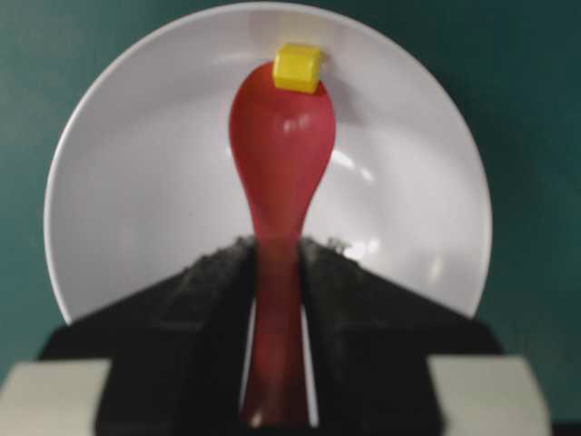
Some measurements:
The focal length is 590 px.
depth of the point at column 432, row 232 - 22 centimeters
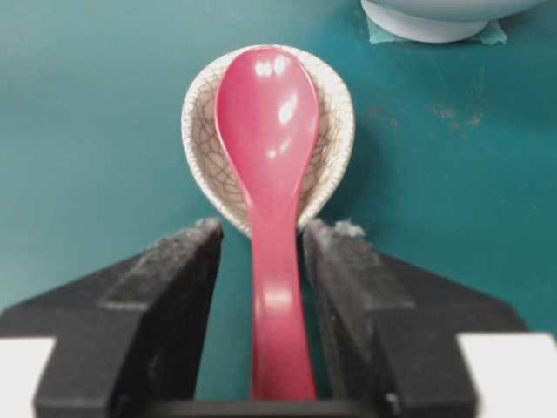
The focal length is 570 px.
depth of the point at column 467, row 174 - 23 centimeters
